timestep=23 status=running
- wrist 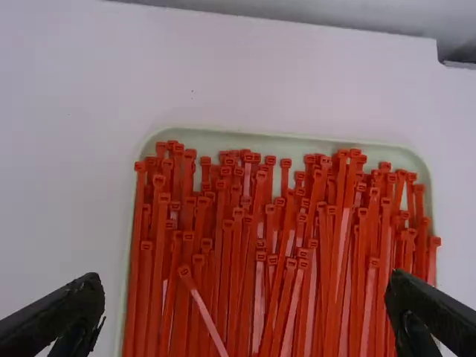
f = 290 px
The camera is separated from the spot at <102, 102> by 0.256 metres.
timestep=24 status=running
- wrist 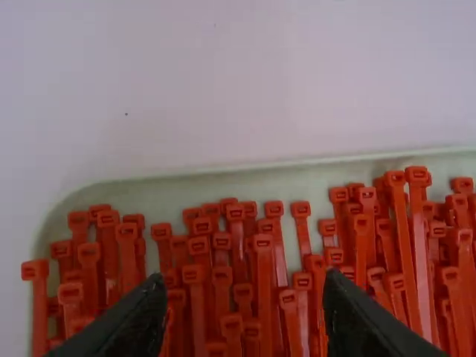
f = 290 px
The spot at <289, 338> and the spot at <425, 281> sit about 0.071 metres from each other.
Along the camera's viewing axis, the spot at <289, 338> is 0.133 metres out.
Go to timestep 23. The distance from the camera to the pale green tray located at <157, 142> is 0.249 metres.
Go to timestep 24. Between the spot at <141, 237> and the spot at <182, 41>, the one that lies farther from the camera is the spot at <182, 41>.
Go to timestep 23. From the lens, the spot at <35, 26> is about 0.262 metres away.
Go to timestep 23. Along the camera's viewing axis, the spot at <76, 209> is 0.237 metres out.
